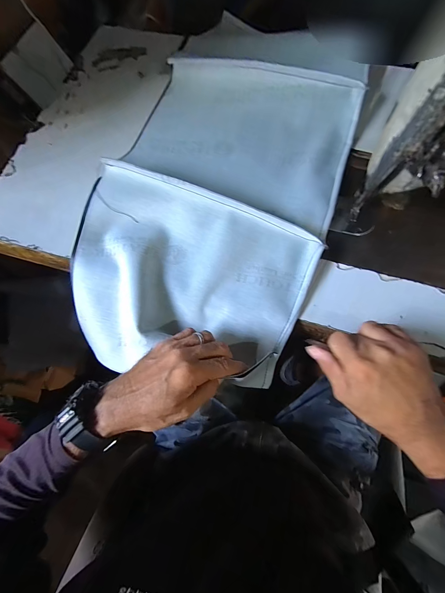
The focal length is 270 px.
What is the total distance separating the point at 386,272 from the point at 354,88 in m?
0.323

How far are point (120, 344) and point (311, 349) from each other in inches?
9.94

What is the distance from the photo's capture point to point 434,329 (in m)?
0.352

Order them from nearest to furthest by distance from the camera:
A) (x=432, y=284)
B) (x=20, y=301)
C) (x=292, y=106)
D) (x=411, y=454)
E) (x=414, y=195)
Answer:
(x=411, y=454) → (x=432, y=284) → (x=414, y=195) → (x=292, y=106) → (x=20, y=301)

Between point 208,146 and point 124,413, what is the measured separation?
16.86 inches

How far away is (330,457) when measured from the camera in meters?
0.462

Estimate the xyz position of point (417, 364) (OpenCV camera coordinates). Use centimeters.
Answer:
(18.9, 6.7, 26.0)

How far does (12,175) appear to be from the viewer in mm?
445

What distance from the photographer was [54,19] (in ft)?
2.993

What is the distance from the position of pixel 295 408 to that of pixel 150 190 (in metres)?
0.498

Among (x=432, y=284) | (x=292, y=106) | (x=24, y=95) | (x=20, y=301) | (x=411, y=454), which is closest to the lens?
(x=411, y=454)

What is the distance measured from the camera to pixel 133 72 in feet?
1.751

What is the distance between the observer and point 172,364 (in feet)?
0.879

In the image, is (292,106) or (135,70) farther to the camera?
(135,70)

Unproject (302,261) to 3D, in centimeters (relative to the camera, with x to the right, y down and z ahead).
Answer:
(11.1, -4.8, 37.6)

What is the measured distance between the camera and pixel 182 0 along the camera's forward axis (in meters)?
1.496

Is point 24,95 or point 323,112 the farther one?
point 24,95

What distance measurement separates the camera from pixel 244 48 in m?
0.591

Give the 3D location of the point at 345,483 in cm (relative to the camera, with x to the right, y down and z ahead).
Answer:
(20.8, 32.1, 44.3)

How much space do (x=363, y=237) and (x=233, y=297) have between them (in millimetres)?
215

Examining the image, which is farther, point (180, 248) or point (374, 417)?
point (180, 248)

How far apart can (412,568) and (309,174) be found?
1.065 m

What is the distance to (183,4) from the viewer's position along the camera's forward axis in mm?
1501
